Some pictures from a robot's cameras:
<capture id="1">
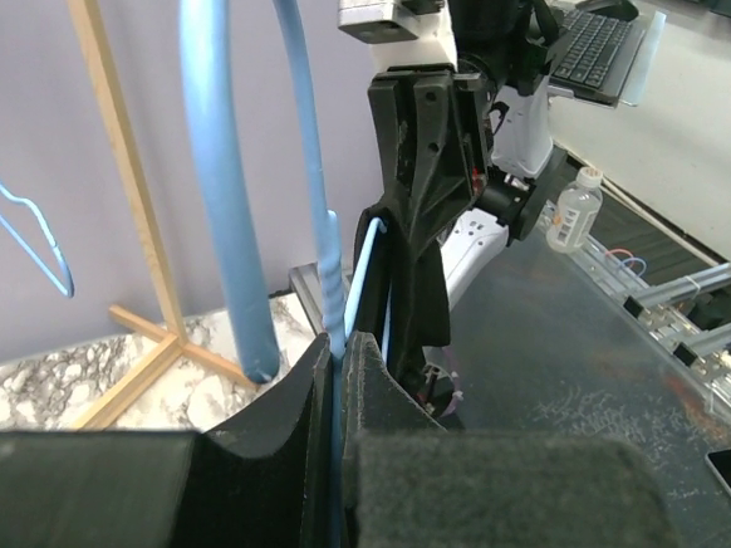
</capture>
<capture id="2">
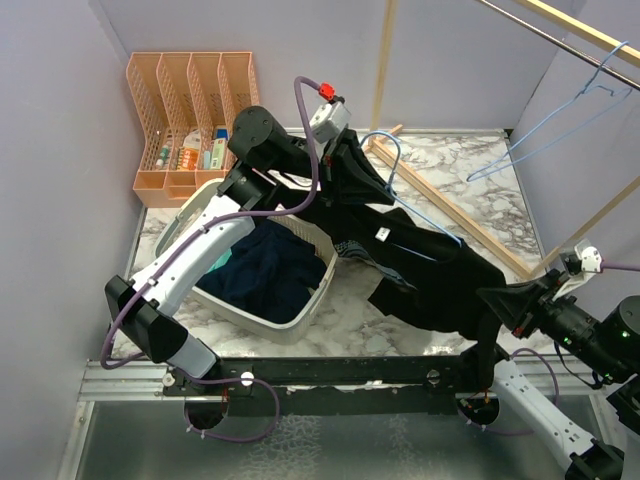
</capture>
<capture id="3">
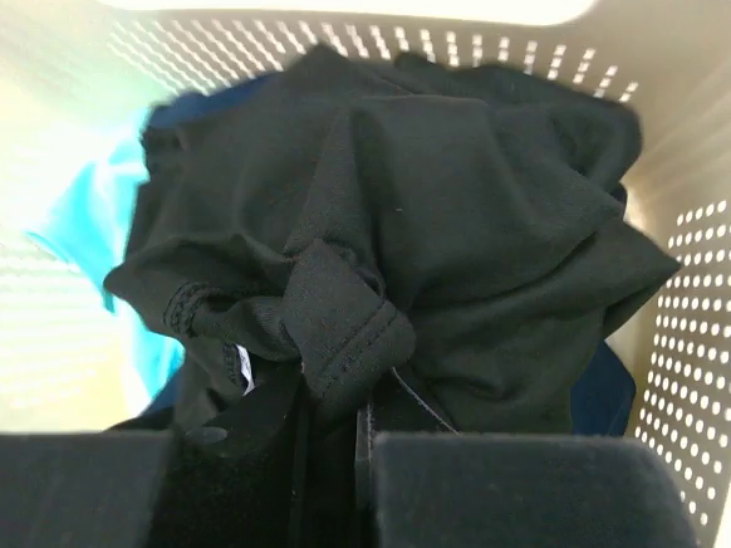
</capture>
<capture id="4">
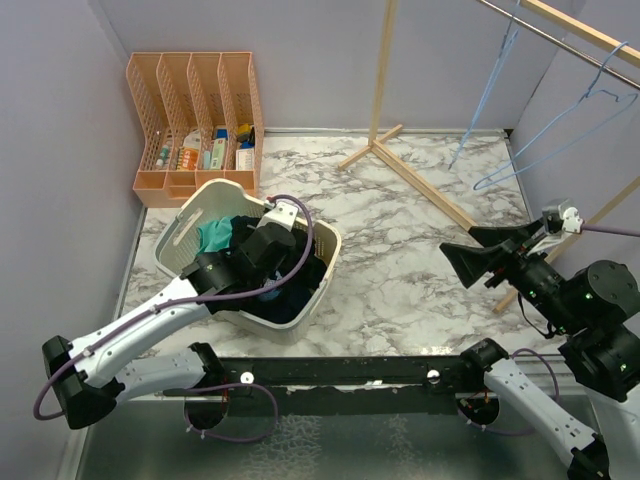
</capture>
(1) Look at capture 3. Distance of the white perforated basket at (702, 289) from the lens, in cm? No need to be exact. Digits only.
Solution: 21
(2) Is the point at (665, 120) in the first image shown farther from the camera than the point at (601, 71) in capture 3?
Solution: Yes
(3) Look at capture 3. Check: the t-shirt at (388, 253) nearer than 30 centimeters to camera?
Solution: Yes
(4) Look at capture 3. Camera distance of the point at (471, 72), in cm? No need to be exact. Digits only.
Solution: 20
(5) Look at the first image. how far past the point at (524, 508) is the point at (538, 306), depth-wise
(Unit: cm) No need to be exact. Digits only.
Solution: 80
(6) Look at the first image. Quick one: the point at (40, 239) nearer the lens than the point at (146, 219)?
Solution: No
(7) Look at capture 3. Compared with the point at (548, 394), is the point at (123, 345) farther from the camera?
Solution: Yes
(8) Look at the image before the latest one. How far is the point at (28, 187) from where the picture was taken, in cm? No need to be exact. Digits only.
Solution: 27
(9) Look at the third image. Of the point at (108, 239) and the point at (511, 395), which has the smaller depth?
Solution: point at (511, 395)
